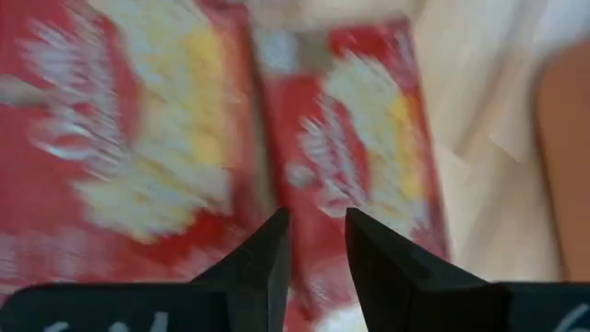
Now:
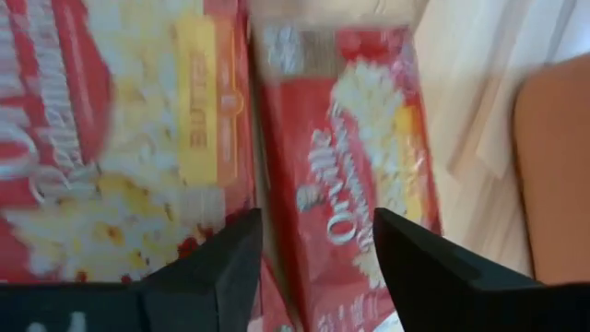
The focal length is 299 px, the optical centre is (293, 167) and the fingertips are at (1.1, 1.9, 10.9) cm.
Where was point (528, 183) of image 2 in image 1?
[552, 166]
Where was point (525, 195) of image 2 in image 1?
[550, 179]
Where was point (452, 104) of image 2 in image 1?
[459, 90]
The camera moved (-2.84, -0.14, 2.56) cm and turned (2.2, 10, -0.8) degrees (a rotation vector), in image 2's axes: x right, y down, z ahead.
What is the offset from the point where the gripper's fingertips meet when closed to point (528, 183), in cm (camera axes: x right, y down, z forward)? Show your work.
In image 1: (552, 166)
Lens distortion: small
Without the rotation = (552, 166) rotated by (-2.2, -10, 0.8) degrees = (472, 180)
Shift in x = 472 - 528 = -56 px
Pixels from centre = 472 - 293 = 179 px
Depth = (focal length * move right - pixels from centre * move ahead) / shift = (299 * (-2.84) - 179 * 2.56) / (-56) = (-849.16 - 458.24) / (-56) = -1307.4 / (-56) = 23.3 cm
Right of the camera ~ 18.5 cm
Down from the camera ~ 1.2 cm
Offset = (right, down, depth) - fingertips = (18.5, 1.2, 23.3) - (1.1, 1.9, 10.9) = (17.4, -0.7, 12.4) cm
Between the fingers? no
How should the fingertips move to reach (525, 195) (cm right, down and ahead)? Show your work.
In image 1: (550, 179)
Lens distortion: small
Without the rotation = (550, 179) rotated by (-2.2, -10, 0.8) degrees = (471, 191)
Shift in x = 471 - 525 = -54 px
Pixels from centre = 471 - 293 = 178 px
Depth = (focal length * move right - pixels from centre * move ahead) / shift = (299 * (-2.84) - 178 * 2.56) / (-54) = (-849.16 - 455.68) / (-54) = -1304.84 / (-54) = 24.2 cm
Right of the camera ~ 19.0 cm
Down from the camera ~ 2.2 cm
Offset = (right, down, depth) - fingertips = (19.0, 2.2, 24.2) - (1.1, 1.9, 10.9) = (17.9, 0.3, 13.3) cm
Between the fingers? no
